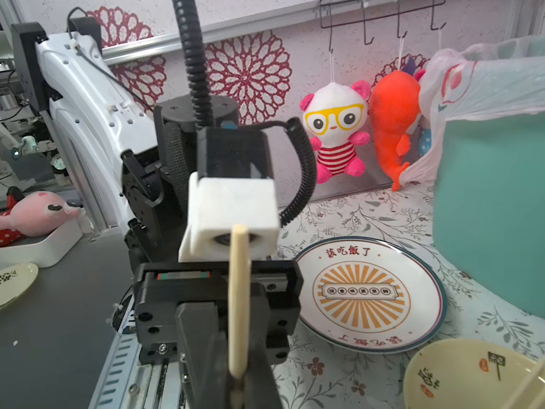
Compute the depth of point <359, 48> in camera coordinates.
59.4 cm.
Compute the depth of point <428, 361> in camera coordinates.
32.0 cm.
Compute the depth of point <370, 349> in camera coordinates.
32.2 cm.
